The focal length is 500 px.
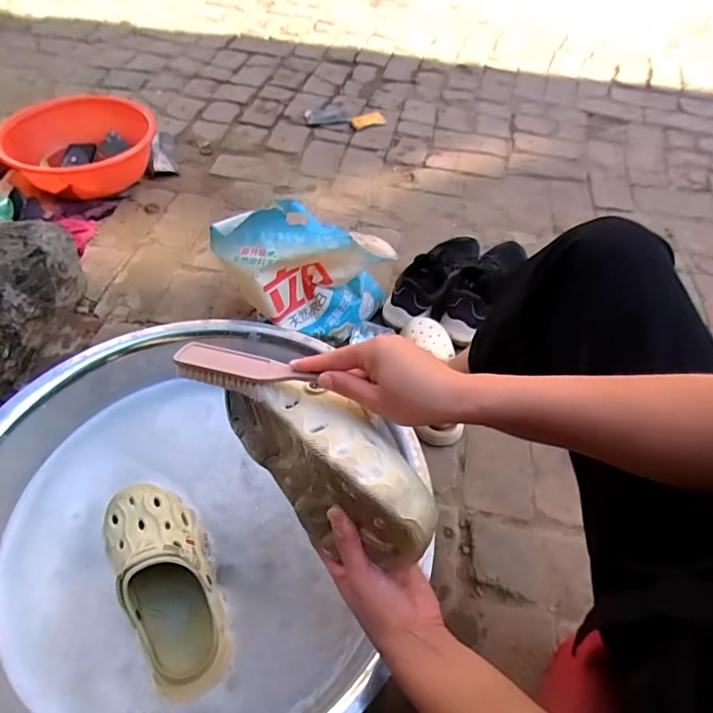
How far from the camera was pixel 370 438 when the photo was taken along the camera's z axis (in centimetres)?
42.3

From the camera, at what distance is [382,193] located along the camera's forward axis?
4.450ft

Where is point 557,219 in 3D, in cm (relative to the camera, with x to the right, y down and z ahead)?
(52.8, -36.0, 131.3)

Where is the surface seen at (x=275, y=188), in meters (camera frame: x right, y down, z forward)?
(-0.216, -0.449, 1.335)

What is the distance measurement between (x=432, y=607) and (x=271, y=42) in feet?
6.828

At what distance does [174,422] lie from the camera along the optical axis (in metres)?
0.806

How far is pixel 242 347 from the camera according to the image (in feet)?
2.702

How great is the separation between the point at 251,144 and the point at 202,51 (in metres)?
0.674

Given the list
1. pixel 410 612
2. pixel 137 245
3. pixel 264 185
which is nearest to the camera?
pixel 410 612

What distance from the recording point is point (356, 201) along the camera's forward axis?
1.358 meters

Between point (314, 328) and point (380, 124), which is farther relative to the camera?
point (380, 124)

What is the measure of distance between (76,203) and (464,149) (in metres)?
1.061

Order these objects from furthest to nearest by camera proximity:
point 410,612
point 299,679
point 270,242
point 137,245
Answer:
point 137,245
point 270,242
point 299,679
point 410,612

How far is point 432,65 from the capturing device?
1.879m

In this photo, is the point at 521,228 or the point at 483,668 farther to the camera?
the point at 521,228

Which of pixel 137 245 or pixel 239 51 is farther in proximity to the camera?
pixel 239 51

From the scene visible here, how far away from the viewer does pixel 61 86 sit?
1628 millimetres

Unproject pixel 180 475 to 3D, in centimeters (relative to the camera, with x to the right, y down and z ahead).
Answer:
(-26.8, 18.1, 76.2)

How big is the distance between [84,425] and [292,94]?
51.85 inches

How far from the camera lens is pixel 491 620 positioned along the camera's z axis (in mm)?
712

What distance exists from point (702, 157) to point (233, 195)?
1.429 metres

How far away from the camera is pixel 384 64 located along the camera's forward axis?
68.83 inches

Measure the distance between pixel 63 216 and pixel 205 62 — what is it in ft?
3.008
